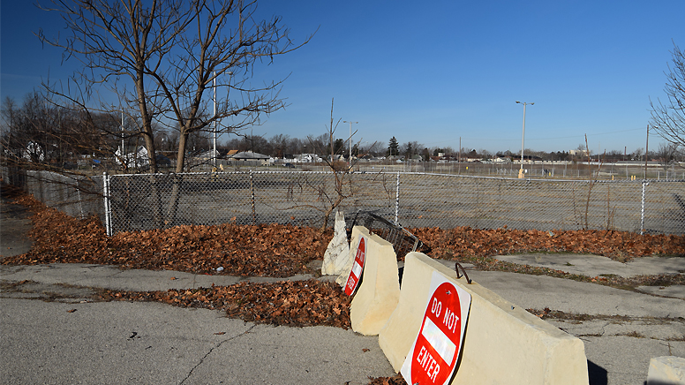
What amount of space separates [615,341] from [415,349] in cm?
262

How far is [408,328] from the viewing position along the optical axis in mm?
3794

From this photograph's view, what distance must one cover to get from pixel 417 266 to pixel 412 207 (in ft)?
37.0

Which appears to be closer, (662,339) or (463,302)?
(463,302)

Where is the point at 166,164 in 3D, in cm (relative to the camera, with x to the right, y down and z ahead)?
(-590, -93, 1340)

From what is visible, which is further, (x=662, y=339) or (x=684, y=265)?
(x=684, y=265)

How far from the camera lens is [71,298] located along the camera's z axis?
18.9 ft

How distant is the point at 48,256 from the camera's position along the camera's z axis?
791 centimetres

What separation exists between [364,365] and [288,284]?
2583 millimetres

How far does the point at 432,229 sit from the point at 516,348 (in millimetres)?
7986

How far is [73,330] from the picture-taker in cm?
457

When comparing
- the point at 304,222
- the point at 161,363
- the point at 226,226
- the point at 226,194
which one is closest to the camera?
the point at 161,363

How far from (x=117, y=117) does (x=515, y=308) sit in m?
11.2

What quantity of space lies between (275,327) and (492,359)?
2.86 metres

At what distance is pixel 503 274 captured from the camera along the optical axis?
23.1 feet

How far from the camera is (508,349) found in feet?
7.81

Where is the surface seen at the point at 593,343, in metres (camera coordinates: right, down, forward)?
(2.74, 1.64, 4.36)

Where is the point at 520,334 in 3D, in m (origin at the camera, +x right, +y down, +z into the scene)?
(1.02, 0.81, 2.29)

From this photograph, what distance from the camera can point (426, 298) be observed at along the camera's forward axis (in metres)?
3.61

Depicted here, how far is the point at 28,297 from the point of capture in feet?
19.0

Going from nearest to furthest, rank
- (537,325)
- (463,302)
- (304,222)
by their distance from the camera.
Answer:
(537,325) < (463,302) < (304,222)

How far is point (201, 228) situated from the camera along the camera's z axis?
31.4 feet

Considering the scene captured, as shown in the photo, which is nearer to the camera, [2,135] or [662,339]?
[662,339]
